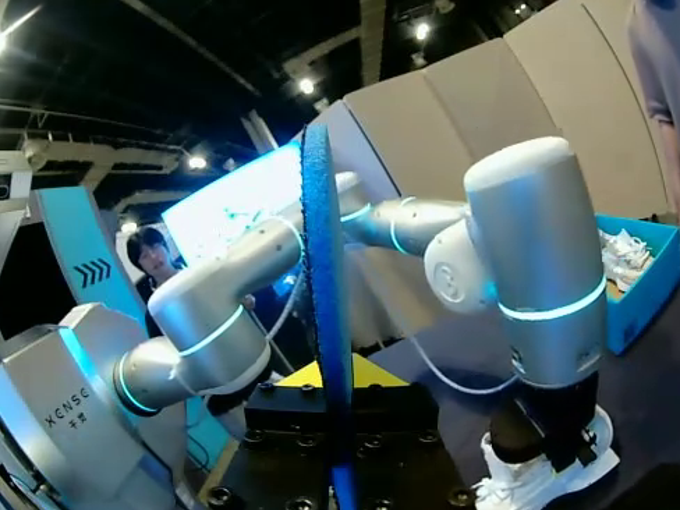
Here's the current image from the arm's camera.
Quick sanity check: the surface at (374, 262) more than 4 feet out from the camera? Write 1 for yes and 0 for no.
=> 1
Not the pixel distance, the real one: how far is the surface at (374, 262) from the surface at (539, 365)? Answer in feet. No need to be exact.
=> It comes to 6 feet.
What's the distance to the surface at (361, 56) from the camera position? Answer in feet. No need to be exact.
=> Estimated at 15 feet.
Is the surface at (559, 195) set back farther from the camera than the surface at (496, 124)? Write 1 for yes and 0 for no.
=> 0
